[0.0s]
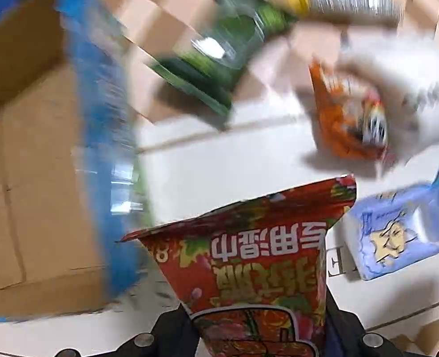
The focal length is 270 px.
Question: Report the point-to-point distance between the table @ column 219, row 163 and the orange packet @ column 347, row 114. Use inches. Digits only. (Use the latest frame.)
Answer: 3.9

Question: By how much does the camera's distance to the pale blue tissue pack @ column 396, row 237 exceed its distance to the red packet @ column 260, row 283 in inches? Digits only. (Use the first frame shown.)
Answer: 3.3

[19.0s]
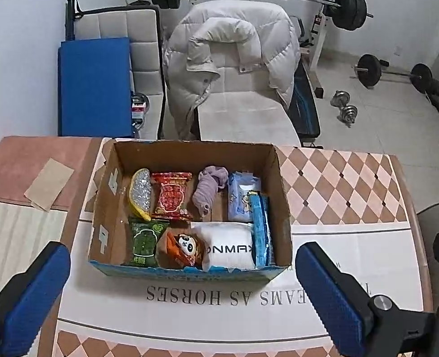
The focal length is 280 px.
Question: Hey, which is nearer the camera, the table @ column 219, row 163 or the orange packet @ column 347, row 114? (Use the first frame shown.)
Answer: orange packet

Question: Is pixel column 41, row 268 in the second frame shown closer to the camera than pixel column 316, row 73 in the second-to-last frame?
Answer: yes

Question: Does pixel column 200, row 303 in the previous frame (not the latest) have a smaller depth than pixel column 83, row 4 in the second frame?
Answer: yes

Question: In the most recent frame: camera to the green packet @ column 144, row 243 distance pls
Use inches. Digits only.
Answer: 19.3

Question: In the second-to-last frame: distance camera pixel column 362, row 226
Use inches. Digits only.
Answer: 6.6

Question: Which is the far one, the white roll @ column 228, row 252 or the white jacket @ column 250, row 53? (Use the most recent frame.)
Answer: white jacket

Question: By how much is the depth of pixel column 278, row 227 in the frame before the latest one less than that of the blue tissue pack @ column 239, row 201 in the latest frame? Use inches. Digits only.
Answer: 19.5

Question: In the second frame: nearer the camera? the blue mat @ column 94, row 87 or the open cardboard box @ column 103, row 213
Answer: open cardboard box

